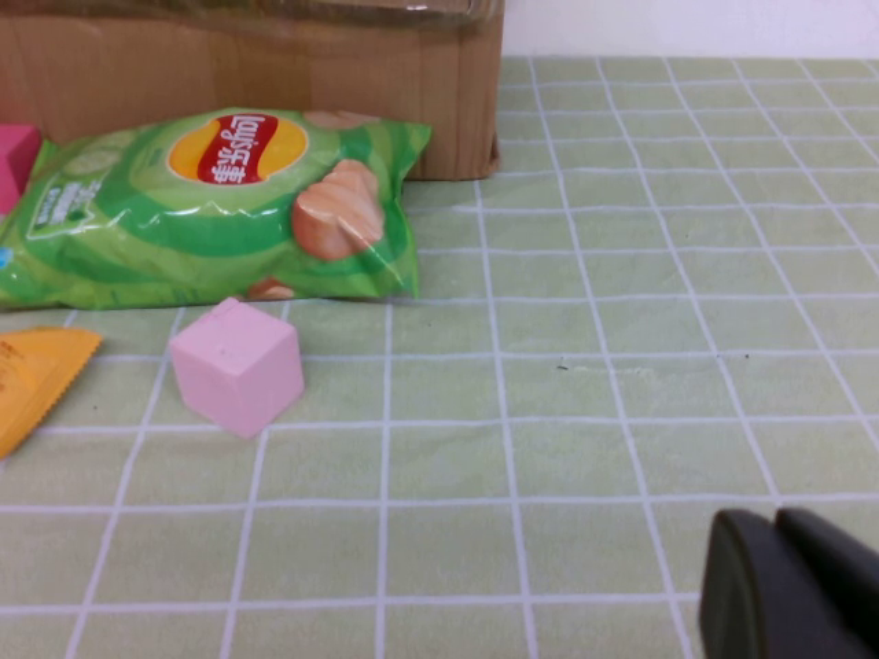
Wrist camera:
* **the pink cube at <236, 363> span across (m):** 0.06
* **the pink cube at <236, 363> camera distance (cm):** 32
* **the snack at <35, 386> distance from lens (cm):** 33
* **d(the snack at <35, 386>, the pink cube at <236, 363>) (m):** 0.09
